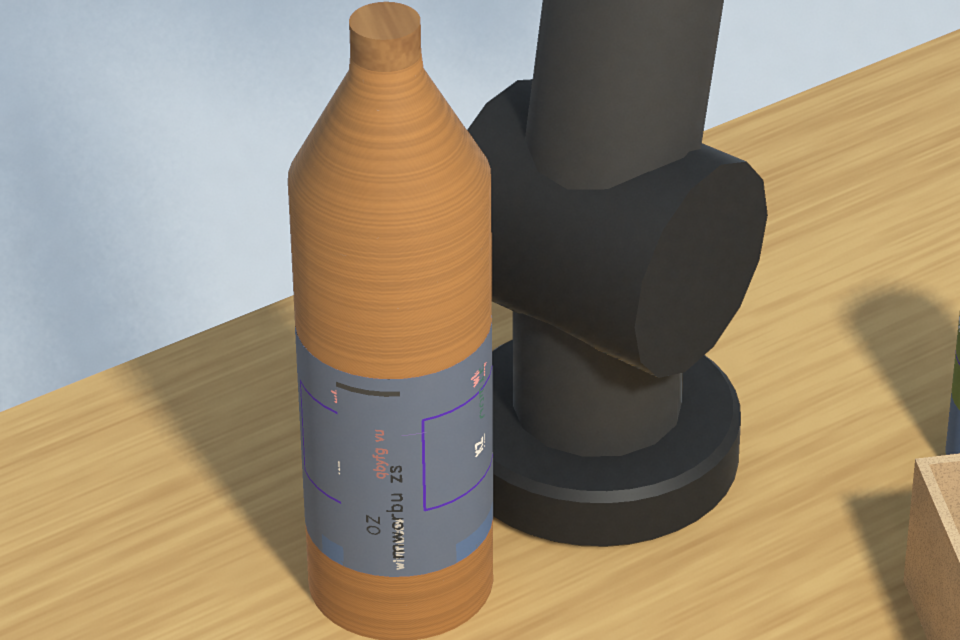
distance from the spot at pixel 420,573 to the bottle at 394,344 is roughly thirteen centimetres
From the camera's viewpoint, the farther of the spot at pixel 448,57 and the spot at pixel 529,503 is the spot at pixel 448,57.
From where the picture was taken, the spot at pixel 420,573 is about one hundred forty-eight centimetres away.
In this image, the depth of the bottle at 394,344 is roughly one hundred forty centimetres.
In this image, the depth of the spot at pixel 955,12 is roughly three hundred nineteen centimetres.
In this photo, of the spot at pixel 240,375 and the spot at pixel 611,13, the one closer to the camera is the spot at pixel 611,13.
Seen from the camera, the spot at pixel 421,539 lies at a depth of one hundred forty-seven centimetres.
